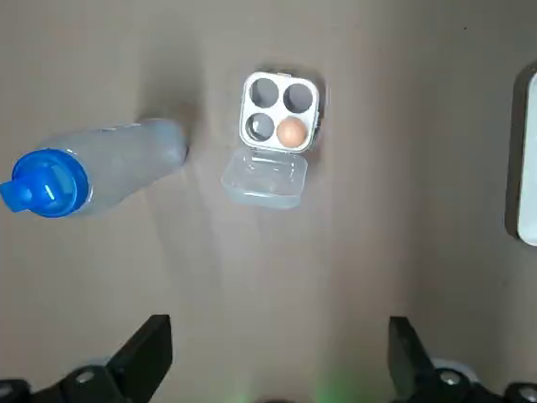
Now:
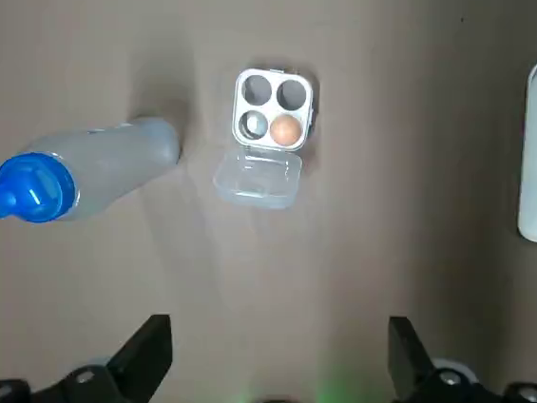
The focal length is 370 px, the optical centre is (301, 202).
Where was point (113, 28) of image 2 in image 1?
[124, 30]
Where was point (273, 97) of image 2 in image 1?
[280, 100]
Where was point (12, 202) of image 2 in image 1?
[28, 197]
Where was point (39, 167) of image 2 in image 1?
[55, 163]
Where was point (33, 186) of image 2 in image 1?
[49, 182]
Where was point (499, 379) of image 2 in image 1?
[498, 380]
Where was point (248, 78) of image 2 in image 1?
[256, 81]
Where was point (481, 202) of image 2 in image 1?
[481, 207]
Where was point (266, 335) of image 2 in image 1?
[268, 335]
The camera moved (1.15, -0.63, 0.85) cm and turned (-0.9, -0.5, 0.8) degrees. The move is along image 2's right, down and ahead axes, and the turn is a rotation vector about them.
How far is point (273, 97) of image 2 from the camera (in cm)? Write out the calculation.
Match in image 1: (280, 100)
Lens distortion: small
Without the rotation = (280, 100) rotated by (0.9, 0.5, -0.8) degrees = (282, 94)
Shift in x = 282 - 273 = 9 px, too small to triangulate
Depth ≈ 48.8 cm
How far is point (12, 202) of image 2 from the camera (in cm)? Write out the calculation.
Match in image 1: (28, 197)
Lens distortion: small
Without the rotation = (28, 197) rotated by (0.9, 0.5, -0.8) degrees = (33, 195)
Shift in x = 33 - 12 = 21 px
Pixels from centre = 33 - 301 = -268 px
Depth = (focal length · move right - pixels from centre · move ahead) / shift = (370 · 1.15 - (-268) · 0.85) / 21 = (425.5 - (-227.8)) / 21 = 653.3 / 21 = 31.1 cm
